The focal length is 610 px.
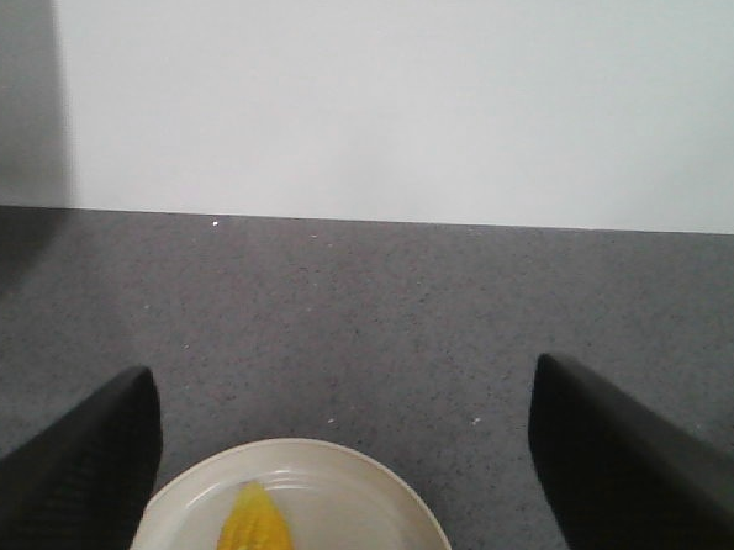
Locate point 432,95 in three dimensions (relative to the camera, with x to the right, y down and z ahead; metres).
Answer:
(0.063, -0.174, 0.588)

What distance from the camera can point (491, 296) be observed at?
581 millimetres

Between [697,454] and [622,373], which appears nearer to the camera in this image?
[697,454]

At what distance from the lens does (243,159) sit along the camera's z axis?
0.633 m

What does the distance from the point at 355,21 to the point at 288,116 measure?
0.115m

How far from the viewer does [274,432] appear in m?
0.444

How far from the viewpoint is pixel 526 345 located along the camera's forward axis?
530 millimetres

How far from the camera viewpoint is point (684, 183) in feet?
2.118

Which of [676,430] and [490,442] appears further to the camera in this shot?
[490,442]

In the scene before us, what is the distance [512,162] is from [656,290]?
0.185 metres

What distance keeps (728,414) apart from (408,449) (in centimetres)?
24.9

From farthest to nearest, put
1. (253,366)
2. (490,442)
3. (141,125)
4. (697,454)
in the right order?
(141,125) → (253,366) → (490,442) → (697,454)

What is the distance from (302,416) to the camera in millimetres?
456

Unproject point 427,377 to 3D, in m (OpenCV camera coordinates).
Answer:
(0.048, 0.083, 0.493)

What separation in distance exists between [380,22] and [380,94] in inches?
2.65

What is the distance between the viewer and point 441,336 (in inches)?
21.00

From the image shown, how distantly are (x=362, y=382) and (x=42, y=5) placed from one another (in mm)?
446

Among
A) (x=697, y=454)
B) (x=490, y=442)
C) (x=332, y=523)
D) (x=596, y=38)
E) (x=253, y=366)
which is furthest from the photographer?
(x=596, y=38)

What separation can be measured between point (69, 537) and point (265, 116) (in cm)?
56.6

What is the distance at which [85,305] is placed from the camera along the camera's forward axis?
541 millimetres

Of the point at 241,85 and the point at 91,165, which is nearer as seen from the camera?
the point at 241,85

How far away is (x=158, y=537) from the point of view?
0.361 m

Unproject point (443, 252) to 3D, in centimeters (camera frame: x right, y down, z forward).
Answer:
(7.9, -2.3, 63.2)
